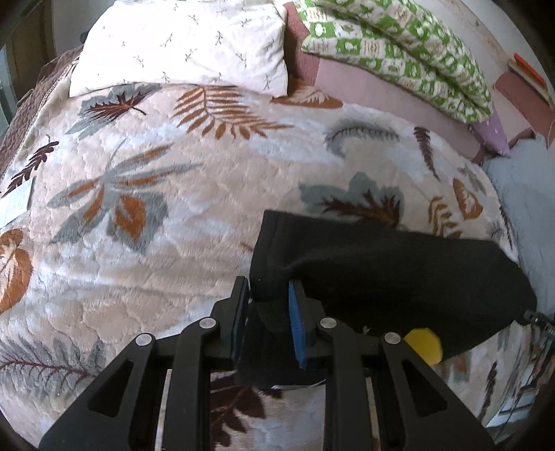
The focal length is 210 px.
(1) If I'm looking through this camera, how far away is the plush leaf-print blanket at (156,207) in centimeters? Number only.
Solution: 16.3
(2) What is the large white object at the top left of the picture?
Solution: A pillow
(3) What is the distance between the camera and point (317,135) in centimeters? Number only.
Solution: 26.9
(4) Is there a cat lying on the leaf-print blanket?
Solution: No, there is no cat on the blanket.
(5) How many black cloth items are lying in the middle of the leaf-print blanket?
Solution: One
